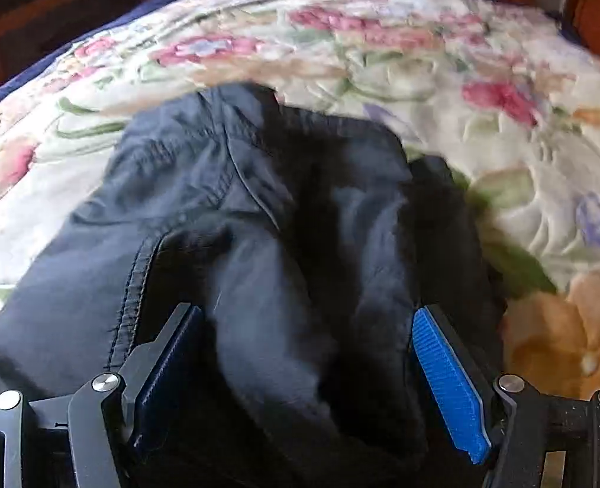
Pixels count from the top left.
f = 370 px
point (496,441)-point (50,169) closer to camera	point (496,441)
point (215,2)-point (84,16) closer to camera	point (215,2)
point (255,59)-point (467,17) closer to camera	point (255,59)
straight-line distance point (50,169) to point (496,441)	47.0 cm
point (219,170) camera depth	19.0 cm
